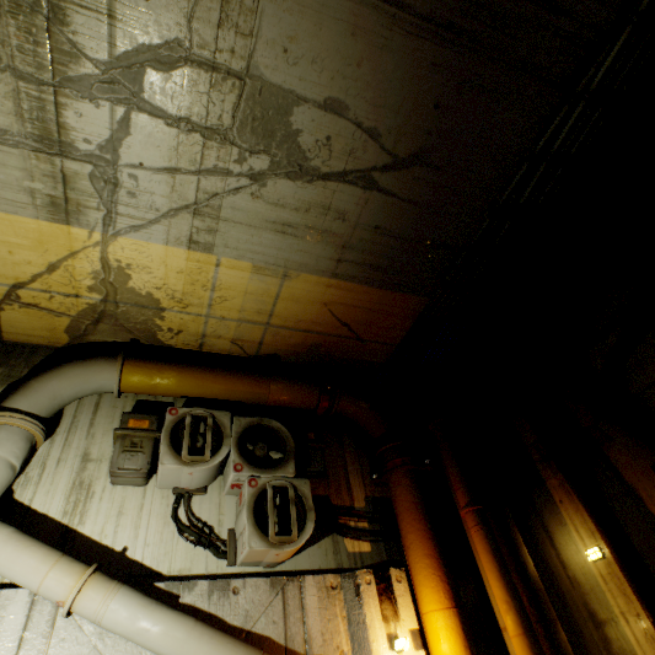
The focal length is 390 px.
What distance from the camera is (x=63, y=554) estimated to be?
3.49 meters

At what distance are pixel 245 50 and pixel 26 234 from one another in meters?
3.09

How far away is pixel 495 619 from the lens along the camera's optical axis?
4.48 metres

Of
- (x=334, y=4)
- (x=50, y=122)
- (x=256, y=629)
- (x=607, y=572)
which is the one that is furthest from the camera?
(x=607, y=572)

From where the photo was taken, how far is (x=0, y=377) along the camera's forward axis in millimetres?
4958

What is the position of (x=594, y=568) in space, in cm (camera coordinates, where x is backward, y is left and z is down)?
(-485, -323, 293)

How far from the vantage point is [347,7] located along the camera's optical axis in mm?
3390

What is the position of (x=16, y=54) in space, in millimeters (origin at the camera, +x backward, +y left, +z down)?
(-3221, 2592, -2265)

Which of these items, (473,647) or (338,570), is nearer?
(473,647)

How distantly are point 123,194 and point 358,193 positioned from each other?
8.43 ft

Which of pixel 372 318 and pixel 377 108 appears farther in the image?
pixel 372 318

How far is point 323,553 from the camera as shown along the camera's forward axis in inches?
192

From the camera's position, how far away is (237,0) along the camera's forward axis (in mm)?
3233

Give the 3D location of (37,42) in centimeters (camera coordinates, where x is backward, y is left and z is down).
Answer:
(-319, 239, -234)

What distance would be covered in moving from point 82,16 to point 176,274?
258 centimetres

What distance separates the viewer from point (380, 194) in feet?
15.2

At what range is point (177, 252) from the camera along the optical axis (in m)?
4.74

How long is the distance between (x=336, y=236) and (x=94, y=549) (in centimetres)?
447

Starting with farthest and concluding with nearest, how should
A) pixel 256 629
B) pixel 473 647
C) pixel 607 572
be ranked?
1. pixel 607 572
2. pixel 473 647
3. pixel 256 629

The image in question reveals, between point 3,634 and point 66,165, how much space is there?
431cm

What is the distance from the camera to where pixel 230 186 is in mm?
4280

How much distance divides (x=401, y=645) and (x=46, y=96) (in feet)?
20.5

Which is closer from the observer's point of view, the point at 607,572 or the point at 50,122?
the point at 50,122
